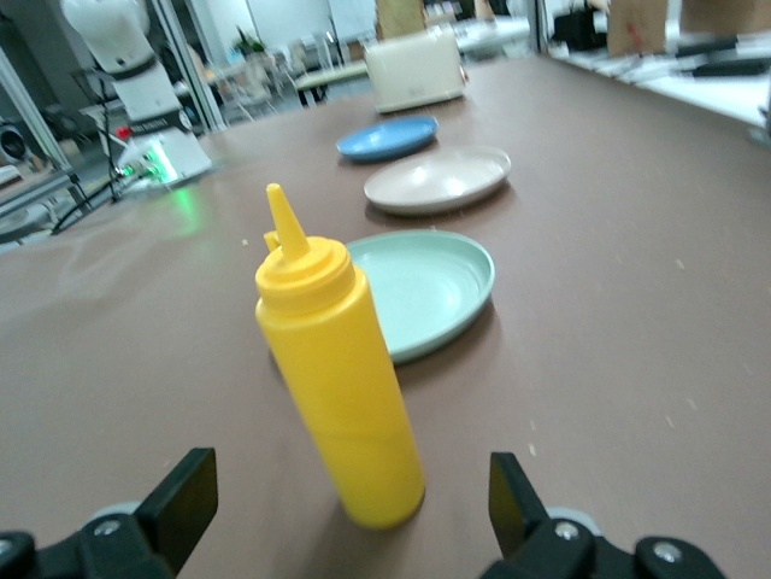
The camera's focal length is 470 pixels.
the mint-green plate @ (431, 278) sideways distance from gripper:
right: 0.05 m
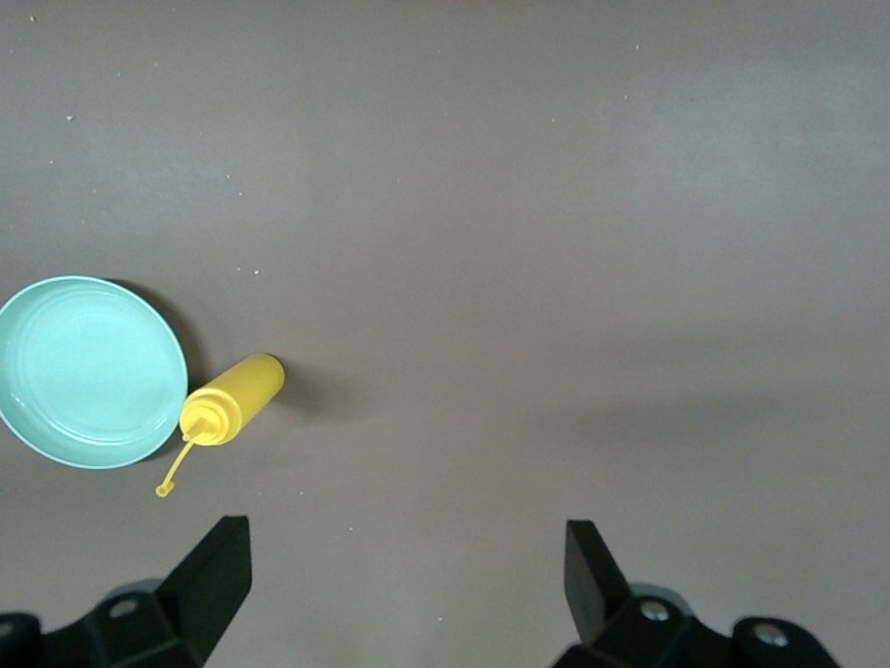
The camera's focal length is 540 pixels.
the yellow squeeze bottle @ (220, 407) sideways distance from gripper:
left: 0.16 m
